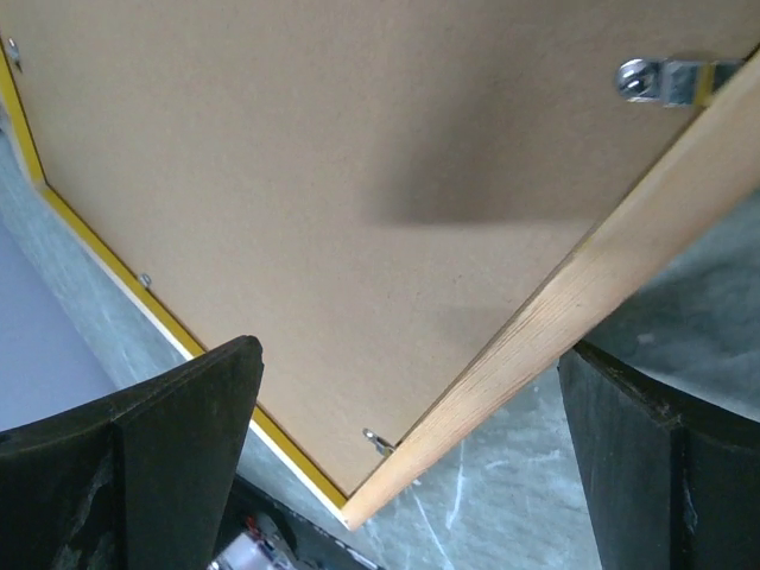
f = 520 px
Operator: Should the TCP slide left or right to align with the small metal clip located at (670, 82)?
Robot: Right
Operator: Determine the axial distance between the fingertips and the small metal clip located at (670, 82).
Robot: About 0.4in
